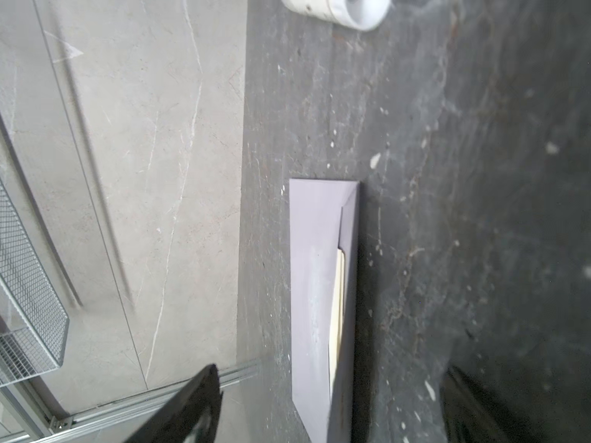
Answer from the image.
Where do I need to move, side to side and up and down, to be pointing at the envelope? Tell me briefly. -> 4 mm to the left and 22 mm up, then it's aligned.
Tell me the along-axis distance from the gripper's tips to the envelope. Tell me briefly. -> 108 mm or so.
